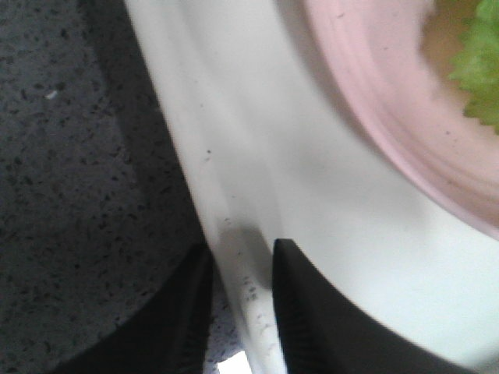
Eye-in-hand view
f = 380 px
Operator: How much more must the gripper move forward for its fingers to be level with the lettuce leaf at (475,64) in millimetres? Just the number.
Robot: 22
Operator: I need to point straight at the lettuce leaf at (475,64). How much left/right, how much up/down in millimetres? Just the number. Use signs: + is right and down.
Robot: (73, -59)
